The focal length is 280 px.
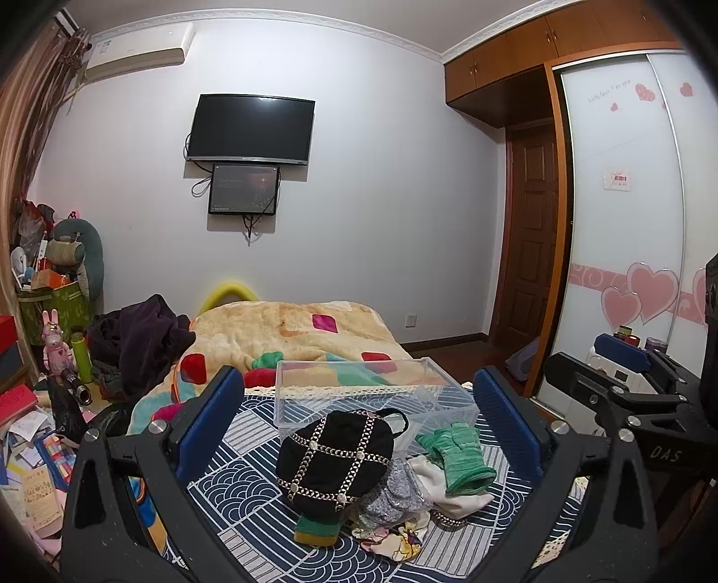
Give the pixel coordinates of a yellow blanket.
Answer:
(295, 328)

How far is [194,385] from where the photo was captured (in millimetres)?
586

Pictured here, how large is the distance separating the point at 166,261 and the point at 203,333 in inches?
36.04

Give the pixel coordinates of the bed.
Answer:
[251,489]

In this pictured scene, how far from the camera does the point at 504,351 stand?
215.1 centimetres

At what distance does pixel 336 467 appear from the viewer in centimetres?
20.9

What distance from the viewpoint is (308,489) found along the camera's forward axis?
195mm

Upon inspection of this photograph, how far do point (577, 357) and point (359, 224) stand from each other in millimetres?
1497

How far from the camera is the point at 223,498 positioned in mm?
197

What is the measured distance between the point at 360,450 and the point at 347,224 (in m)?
1.59

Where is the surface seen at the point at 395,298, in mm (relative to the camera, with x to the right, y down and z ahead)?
(253, 62, 1972)

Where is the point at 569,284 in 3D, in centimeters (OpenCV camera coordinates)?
(104.5, -2.8, 108.7)

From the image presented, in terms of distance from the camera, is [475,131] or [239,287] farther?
[475,131]

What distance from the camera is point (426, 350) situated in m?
2.15

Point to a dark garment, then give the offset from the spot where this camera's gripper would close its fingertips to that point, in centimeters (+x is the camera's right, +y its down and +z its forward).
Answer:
(143, 340), offset (-59.5, 10.4, 45.1)

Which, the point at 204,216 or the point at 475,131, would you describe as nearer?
the point at 204,216

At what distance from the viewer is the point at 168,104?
3.555 ft

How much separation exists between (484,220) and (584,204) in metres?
1.20

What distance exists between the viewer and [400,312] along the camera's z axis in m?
2.02

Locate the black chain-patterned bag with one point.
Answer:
(334, 462)

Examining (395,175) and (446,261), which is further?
(446,261)
